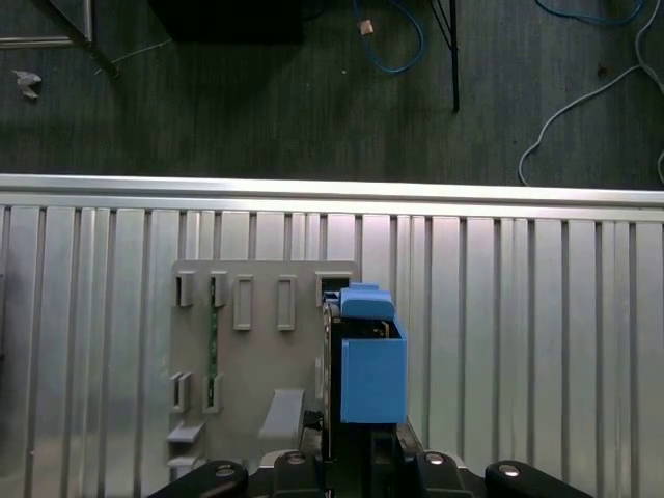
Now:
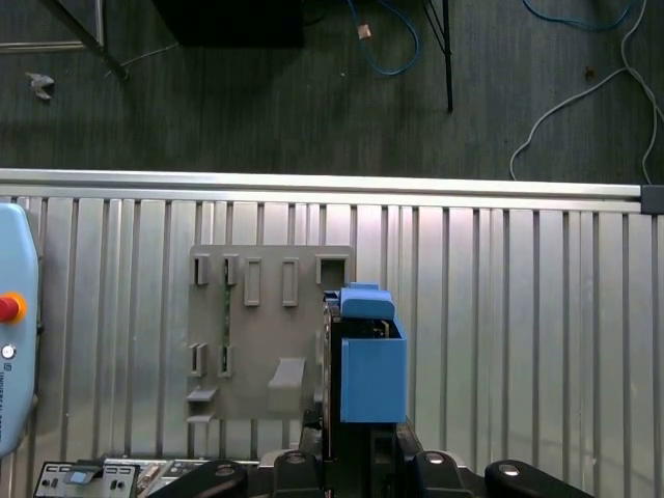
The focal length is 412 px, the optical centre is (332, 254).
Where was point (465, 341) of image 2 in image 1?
[485, 369]
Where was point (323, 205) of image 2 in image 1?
[323, 215]
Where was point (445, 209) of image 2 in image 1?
[462, 219]
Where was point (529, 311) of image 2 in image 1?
[557, 335]
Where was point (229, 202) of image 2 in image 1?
[217, 212]
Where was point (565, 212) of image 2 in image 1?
[598, 222]
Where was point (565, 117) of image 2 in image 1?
[577, 117]
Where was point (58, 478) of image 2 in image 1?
out of view
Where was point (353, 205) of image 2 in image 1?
[357, 215]
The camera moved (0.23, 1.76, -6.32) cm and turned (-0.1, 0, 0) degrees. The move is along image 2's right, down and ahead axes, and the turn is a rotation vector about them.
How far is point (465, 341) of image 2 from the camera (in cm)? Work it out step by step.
Match in image 1: (485, 369)
Lens distortion: small
Without the rotation = (485, 369) rotated by (0.1, 0, 0) degrees = (485, 368)
Disparity in y = 368 - 341 = 27 px
Pixels from centre = 368 - 254 = 114 px
Depth = (focal length * move down - pixels from centre * move ahead) / disparity = (412 * 1.76 - 114 * (-6.32)) / 27 = (725.12 - (-720.48)) / 27 = 1445.6 / 27 = 53.5 cm
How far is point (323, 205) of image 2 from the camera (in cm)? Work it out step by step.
Match in image 1: (323, 215)
Lens distortion: small
Without the rotation = (323, 215) rotated by (0.1, 0, 0) degrees = (323, 214)
Disparity in y = 214 - 205 = 9 px, too small to triangulate
Depth ~ 53.1 cm
